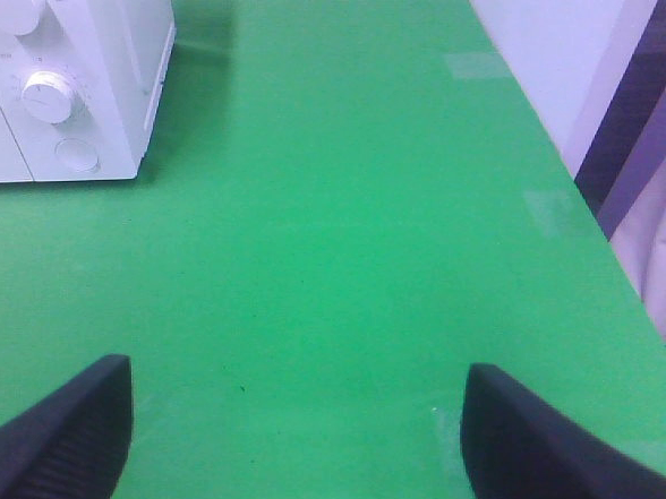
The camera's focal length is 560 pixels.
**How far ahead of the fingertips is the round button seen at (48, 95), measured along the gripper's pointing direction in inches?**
13.6

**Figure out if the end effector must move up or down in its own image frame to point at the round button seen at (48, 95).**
up

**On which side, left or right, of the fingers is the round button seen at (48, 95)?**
left

